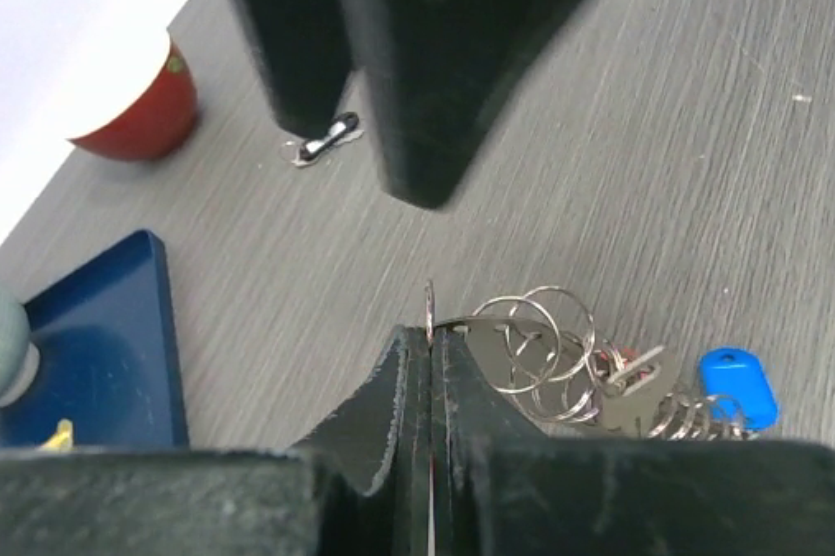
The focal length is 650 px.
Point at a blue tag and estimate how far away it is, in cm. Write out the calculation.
Position in the image: (730, 370)
Edge pixels: (704, 354), (777, 413)
Size in the image = sqrt((777 - 704)^2 + (413 - 354)^2) = 94 px
Physical size ≈ 3.4 cm
Distance from the camera = focal length * physical size / size in the image = 650 * 3.4 / 94 = 23.5 cm
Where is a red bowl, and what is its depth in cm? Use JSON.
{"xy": [144, 94], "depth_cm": 46.4}
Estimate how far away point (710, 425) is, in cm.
24.0
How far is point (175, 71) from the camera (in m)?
0.484
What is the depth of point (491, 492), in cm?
3.3
